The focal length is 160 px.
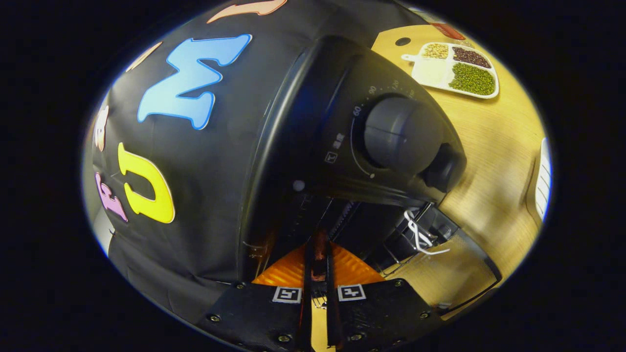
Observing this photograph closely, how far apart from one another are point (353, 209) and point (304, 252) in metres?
0.076

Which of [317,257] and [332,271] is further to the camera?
[317,257]

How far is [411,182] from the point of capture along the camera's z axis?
9.3cm

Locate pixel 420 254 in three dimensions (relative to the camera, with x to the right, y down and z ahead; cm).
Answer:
(13.7, 10.9, 14.5)

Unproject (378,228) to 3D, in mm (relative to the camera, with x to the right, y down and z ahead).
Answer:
(80, 69, 174)

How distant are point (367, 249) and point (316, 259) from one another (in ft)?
0.379

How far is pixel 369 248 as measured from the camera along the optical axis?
0.625ft

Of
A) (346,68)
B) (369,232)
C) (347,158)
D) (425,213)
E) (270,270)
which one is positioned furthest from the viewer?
(369,232)

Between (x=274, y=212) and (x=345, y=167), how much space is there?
0.129ft

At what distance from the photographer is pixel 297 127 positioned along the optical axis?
0.053m

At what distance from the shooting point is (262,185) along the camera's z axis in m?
0.060

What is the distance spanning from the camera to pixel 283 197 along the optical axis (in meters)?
0.066

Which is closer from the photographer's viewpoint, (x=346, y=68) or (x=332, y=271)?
(x=346, y=68)

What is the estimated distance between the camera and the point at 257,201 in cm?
6.2

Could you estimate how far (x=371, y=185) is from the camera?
7.9cm

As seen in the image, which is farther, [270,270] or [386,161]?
[270,270]

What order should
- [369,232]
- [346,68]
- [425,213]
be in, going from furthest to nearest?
[369,232]
[425,213]
[346,68]

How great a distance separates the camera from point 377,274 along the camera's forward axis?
80 millimetres

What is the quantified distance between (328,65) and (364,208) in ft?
0.506

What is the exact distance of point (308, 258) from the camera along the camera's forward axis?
4.21 inches

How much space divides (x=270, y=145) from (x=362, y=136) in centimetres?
3.8

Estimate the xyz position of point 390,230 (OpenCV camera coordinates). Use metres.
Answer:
(0.100, 0.075, 0.178)

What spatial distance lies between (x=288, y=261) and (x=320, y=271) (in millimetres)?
27
